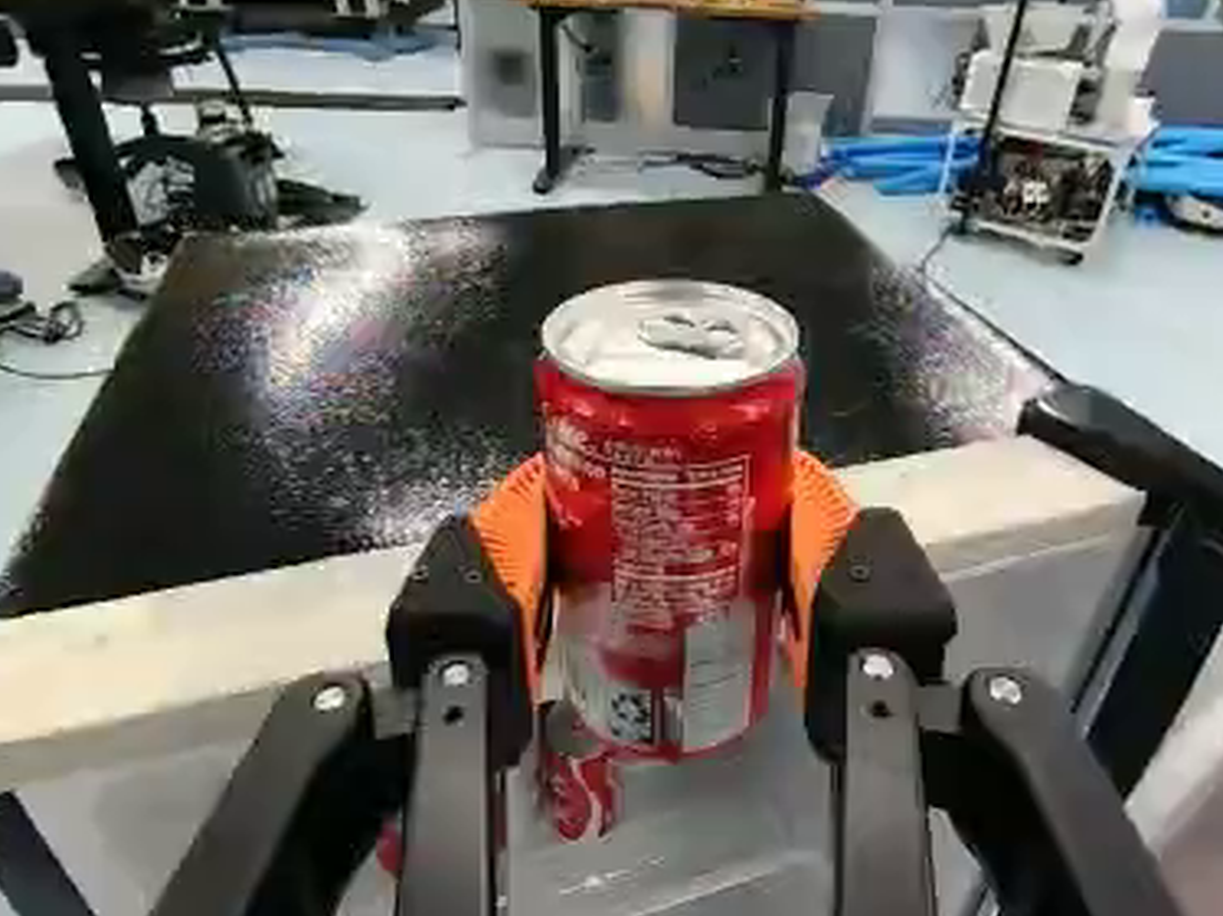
1. How far should the jaws open to grab the red can at x=671, y=384?
The red can at x=671, y=384: about 0.049 metres.
2. Estimate the actual length of the red can at x=671, y=384.
I make the red can at x=671, y=384 about 0.107 metres.
3. What's the camera depth reading for the red can at x=671, y=384?
About 0.144 metres.
